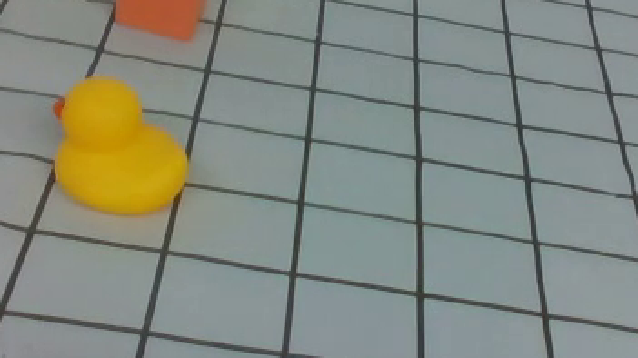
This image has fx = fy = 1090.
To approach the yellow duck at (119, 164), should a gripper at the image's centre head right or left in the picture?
left
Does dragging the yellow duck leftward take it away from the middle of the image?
yes
